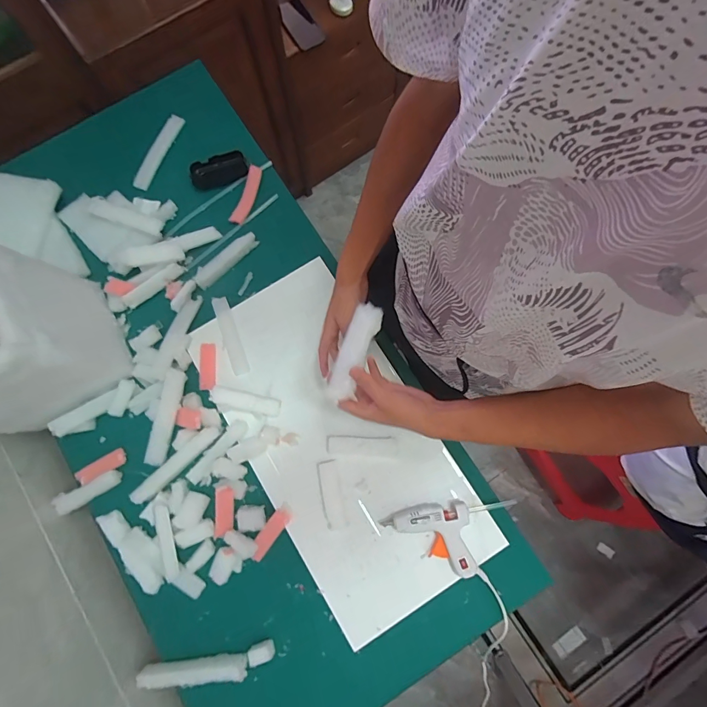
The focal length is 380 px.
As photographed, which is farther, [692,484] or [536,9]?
[692,484]

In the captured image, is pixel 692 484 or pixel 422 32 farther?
pixel 692 484

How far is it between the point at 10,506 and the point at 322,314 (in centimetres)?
58.3

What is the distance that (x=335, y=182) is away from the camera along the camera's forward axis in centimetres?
160.7

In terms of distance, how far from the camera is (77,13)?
81.6cm

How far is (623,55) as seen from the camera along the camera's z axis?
0.163 metres

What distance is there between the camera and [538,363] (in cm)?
33.6

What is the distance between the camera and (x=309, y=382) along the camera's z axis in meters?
0.686

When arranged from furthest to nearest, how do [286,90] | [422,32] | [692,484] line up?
[286,90] > [692,484] > [422,32]

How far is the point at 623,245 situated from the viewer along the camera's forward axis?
200 millimetres

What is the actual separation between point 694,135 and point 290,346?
604mm

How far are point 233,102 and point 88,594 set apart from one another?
1161 millimetres

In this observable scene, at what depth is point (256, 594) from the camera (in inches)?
24.74

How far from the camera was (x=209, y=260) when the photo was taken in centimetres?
71.7

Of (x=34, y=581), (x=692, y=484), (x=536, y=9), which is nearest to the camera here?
(x=536, y=9)

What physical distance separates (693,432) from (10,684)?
2.841 feet

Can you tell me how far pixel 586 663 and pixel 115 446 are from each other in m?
1.637

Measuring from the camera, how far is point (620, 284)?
221 millimetres

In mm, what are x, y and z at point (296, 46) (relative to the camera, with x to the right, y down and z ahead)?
(-158, -844, 1048)

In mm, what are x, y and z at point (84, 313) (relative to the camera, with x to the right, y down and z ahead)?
(-452, -68, 639)

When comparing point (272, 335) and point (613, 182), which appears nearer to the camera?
point (613, 182)

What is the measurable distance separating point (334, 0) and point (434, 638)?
4.894ft

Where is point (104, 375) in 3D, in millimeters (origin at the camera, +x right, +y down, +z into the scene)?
(-409, 37, 626)
